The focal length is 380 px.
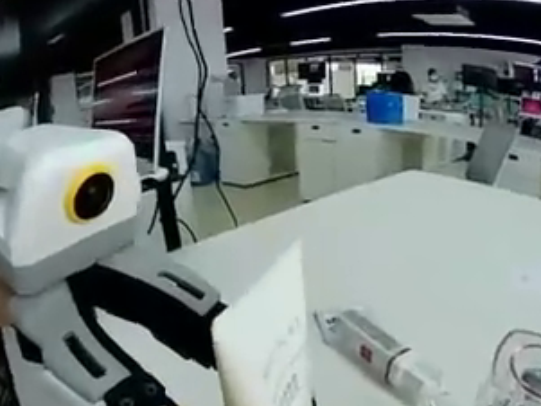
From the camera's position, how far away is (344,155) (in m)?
2.842

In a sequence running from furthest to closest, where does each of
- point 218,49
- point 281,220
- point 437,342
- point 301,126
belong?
point 218,49, point 301,126, point 281,220, point 437,342

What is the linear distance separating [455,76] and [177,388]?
5906mm

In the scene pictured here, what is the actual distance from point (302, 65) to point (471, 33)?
2.711 m

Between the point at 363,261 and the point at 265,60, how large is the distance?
5.820m

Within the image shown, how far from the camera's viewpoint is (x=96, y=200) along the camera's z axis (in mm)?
148

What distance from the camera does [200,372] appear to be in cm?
32.2

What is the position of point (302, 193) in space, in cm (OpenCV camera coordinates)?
(27.6, -8.9, 325.8)

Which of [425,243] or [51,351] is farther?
[425,243]

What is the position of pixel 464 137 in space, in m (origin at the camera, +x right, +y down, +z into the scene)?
(1.278, -0.493, 2.278)

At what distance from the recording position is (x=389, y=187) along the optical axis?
0.936 meters

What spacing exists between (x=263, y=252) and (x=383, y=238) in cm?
20.3

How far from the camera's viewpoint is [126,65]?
2.066 ft

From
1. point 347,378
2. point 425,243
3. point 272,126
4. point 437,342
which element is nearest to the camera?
point 347,378

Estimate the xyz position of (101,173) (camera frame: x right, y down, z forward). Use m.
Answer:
(-0.068, -0.014, 0.144)

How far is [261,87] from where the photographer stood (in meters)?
5.860

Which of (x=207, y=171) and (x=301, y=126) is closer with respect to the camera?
(x=301, y=126)

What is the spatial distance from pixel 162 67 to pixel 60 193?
0.462m

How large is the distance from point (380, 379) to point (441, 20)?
601.9 cm

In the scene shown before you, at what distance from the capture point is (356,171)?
2.787 m

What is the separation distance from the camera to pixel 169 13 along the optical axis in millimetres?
4065

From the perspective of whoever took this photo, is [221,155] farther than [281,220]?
Yes

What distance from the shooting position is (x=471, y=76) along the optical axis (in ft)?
14.940
